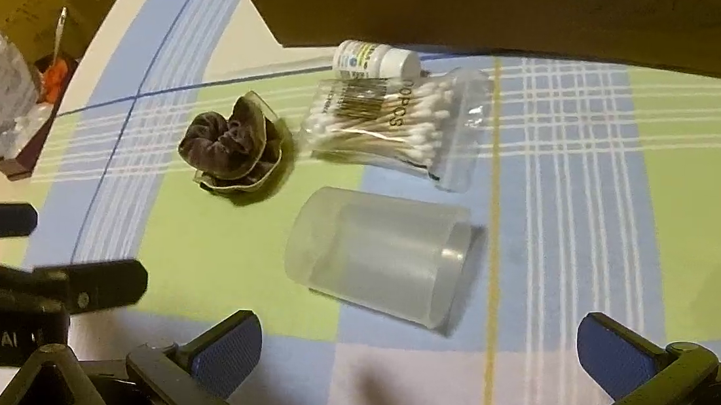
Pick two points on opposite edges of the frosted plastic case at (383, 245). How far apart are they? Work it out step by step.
Real size: about 4.9 cm
Edges: (364, 307), (399, 198)
Apparent size = sqrt((399 - 364)^2 + (307 - 198)^2) = 114 px
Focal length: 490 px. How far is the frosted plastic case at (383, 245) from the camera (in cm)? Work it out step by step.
Depth = focal length * real size / apparent size = 490 * 4.9 / 114 = 21.1 cm
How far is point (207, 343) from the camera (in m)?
0.10
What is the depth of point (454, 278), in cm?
20.3
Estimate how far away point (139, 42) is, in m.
0.38
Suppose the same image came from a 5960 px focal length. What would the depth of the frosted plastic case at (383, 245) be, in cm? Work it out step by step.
Depth = focal length * real size / apparent size = 5960 * 4.9 / 114 = 256.2 cm
